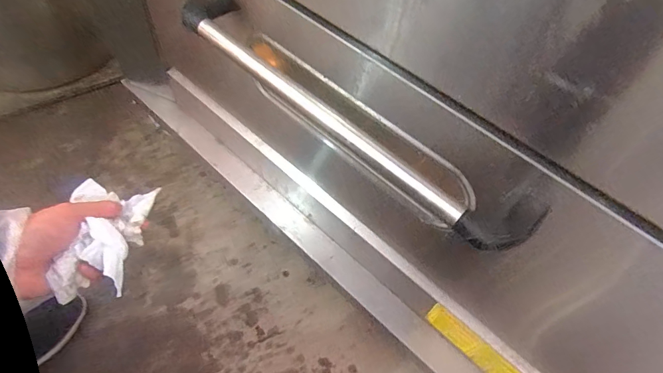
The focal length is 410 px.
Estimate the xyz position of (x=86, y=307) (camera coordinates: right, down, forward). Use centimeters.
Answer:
(-50.9, 25.1, 85.6)

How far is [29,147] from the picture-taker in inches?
43.69

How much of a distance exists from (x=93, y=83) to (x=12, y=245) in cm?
101.4

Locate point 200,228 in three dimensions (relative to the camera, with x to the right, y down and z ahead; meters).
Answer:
(-0.318, 0.102, 1.000)

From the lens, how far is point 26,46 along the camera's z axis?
1150 millimetres

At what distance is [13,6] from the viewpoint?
107.5 cm

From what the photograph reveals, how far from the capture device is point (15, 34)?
1.125 metres

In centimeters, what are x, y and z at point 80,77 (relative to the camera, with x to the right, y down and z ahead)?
(-74.2, -32.1, 122.1)

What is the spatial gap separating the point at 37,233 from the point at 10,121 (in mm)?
1020

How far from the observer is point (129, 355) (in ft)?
2.718

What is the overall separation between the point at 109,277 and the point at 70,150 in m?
0.871

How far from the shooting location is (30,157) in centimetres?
109.2

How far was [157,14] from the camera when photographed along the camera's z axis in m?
1.062

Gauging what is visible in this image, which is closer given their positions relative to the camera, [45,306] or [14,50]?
[45,306]

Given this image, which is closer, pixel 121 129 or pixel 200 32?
pixel 200 32

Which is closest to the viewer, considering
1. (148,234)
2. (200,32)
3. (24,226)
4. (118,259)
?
(24,226)

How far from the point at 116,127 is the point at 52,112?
0.195m

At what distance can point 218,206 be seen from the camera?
3.412 feet

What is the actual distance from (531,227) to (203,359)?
0.708 m

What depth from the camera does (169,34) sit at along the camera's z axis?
1.086m

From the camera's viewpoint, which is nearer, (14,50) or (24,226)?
(24,226)

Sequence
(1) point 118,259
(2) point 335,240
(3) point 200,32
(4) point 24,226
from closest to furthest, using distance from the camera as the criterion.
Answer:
(4) point 24,226 < (1) point 118,259 < (3) point 200,32 < (2) point 335,240

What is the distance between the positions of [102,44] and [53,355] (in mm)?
840
